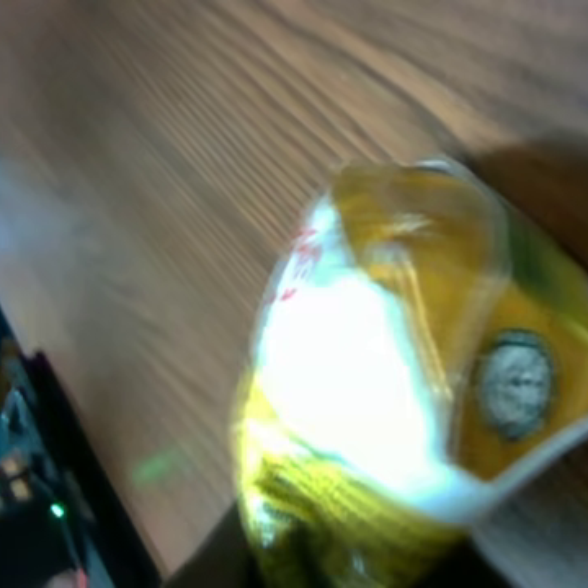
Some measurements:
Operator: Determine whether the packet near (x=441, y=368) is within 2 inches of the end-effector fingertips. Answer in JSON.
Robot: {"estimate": true}
